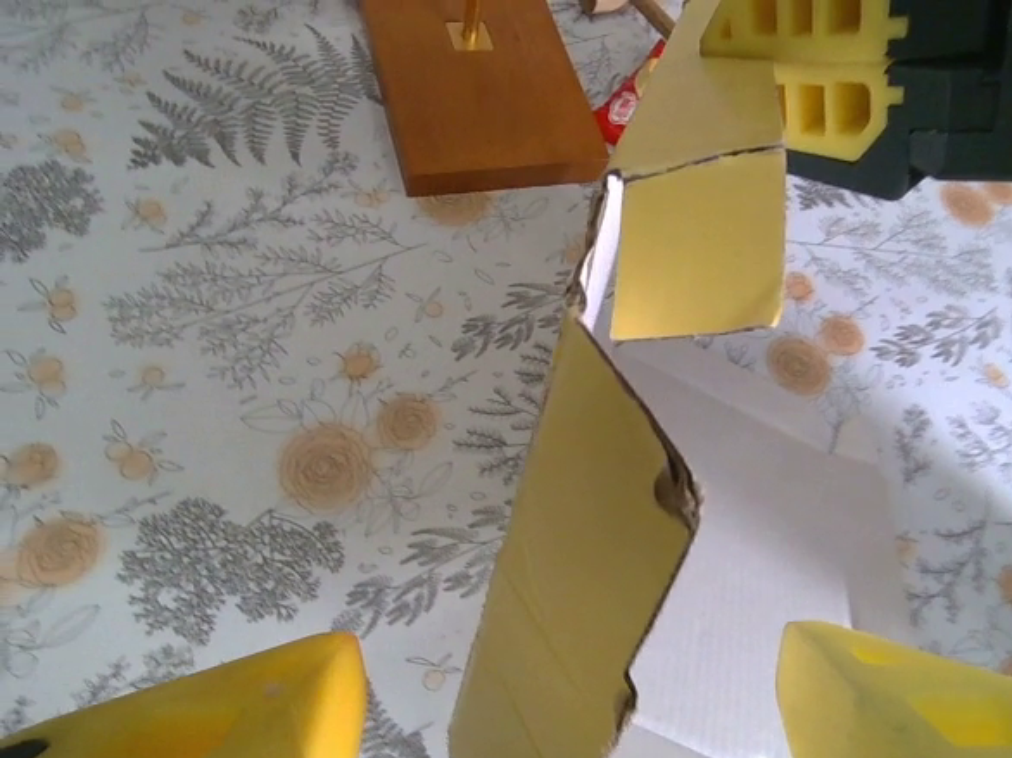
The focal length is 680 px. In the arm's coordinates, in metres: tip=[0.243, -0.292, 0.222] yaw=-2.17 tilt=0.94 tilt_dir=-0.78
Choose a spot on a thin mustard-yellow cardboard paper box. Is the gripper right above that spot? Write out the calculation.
Thin mustard-yellow cardboard paper box: pixel (579, 587)
Spot straight below the gripper: (571, 661)
Error right in the image ≈ -0.001 m
Error up in the image ≈ 0.009 m
Image right, in the arm's axes = (cos(yaw), sin(yaw)) = (cos(-2.17), sin(-2.17)) = (-0.564, -0.826)
Image up, in the arm's axes = (-sin(yaw), cos(yaw)) = (0.826, -0.564)
Move = error right · image right + error up · image up = -0.001 · (-0.564, -0.826) + 0.009 · (0.826, -0.564) = (0.008, -0.004) m
Goal = tip + move = (0.243, -0.292) + (0.008, -0.004) = (0.251, -0.296) m
Distance to move = √(0.008² + (-0.004)²) = 0.009 m
Lined up (within 0.02 m)? 0.009 < 0.02, so yes
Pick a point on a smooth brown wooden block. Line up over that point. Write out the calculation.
Smooth brown wooden block: pixel (475, 95)
Spot straight below the gripper: (571, 661)
Error right in the image ≈ -0.008 m
Error up in the image ≈ 0.331 m
Image right, in the arm's axes = (cos(yaw), sin(yaw)) = (cos(-2.17), sin(-2.17)) = (-0.564, -0.826)
Image up, in the arm's axes = (-sin(yaw), cos(yaw)) = (0.826, -0.564)
Move = error right · image right + error up · image up = -0.008 · (-0.564, -0.826) + 0.331 · (0.826, -0.564) = (0.278, -0.180) m
Goal = tip + move = (0.243, -0.292) + (0.278, -0.180) = (0.521, -0.472) m
Distance to move = √(0.278² + (-0.180)²) = 0.331 m
Lined up already (within 0.02 m)? 0.331 ≥ 0.02, so no
